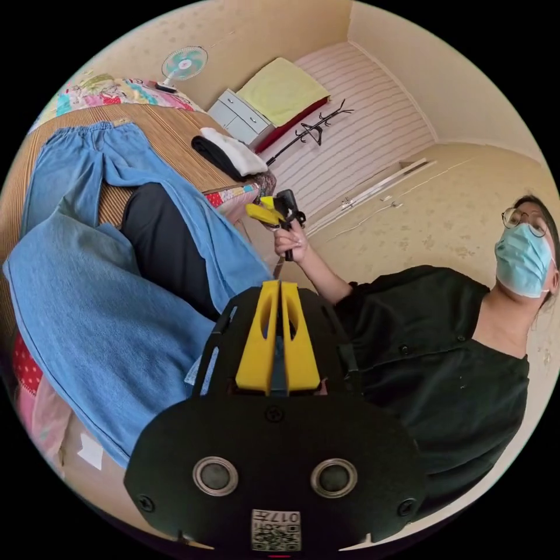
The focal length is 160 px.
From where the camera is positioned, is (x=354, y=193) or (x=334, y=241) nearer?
(x=334, y=241)

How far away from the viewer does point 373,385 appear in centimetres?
26.8

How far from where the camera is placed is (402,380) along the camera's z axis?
0.234 m

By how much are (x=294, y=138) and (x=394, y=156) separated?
2.043 meters

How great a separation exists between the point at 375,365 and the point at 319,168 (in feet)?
11.824

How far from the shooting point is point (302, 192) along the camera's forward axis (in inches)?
128.12

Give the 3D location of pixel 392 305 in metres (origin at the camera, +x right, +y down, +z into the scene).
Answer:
(0.273, 0.049, 0.359)

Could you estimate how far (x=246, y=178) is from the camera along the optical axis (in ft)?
3.541

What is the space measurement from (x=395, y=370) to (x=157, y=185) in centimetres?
68.7

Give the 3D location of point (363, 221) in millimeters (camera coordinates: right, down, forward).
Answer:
(939, -761, 1710)

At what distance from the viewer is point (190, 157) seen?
66.8 cm

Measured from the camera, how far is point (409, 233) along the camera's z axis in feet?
3.436

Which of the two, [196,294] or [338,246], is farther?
[338,246]

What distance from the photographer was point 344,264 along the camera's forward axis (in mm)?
1472

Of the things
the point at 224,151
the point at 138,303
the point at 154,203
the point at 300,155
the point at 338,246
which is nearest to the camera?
the point at 138,303

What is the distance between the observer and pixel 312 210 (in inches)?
139.07

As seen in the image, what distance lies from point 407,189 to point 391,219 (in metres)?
0.709

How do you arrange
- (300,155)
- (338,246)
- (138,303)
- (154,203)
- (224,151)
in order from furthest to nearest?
1. (300,155)
2. (338,246)
3. (224,151)
4. (154,203)
5. (138,303)

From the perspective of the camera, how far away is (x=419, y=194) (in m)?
1.214

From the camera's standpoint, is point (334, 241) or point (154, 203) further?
point (334, 241)

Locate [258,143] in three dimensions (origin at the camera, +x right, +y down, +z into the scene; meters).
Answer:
(-0.471, -2.616, 2.324)

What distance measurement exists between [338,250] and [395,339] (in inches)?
60.64

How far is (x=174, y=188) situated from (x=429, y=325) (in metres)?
0.667
